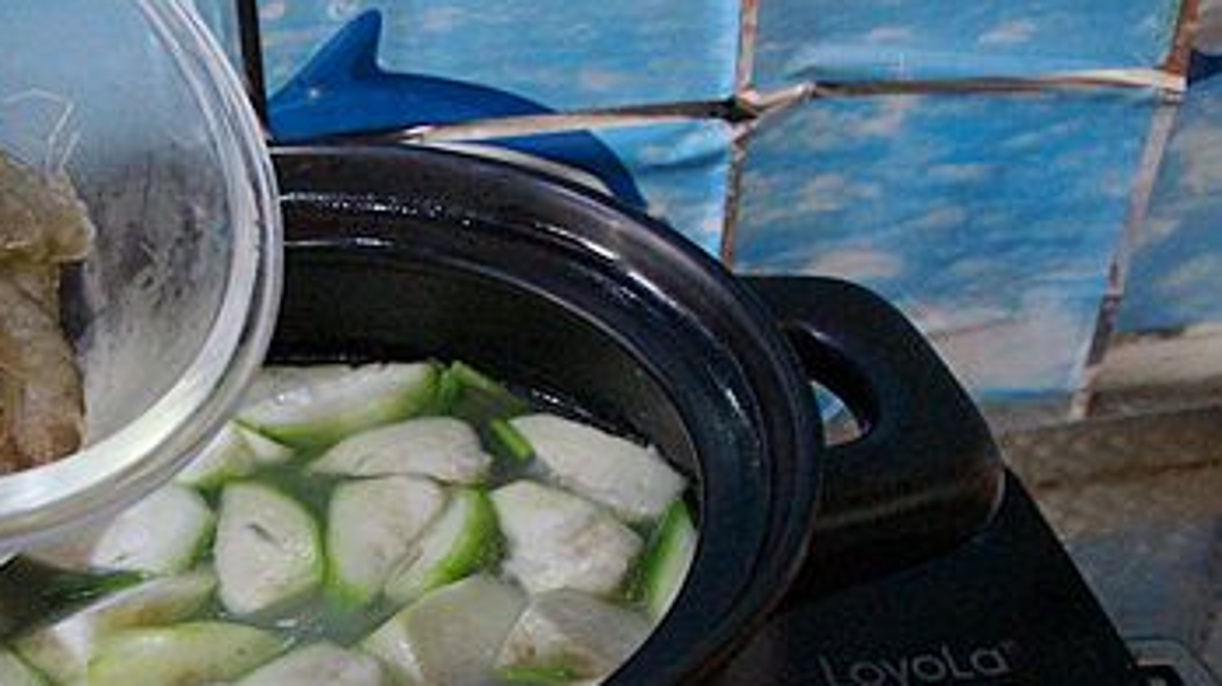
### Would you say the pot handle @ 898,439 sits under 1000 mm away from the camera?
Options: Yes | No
Yes

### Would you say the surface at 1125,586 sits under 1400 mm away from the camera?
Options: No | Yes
Yes

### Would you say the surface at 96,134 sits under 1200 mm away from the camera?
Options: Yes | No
Yes

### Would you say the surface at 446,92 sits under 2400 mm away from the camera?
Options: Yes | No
Yes

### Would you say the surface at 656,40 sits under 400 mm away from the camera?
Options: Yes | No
No

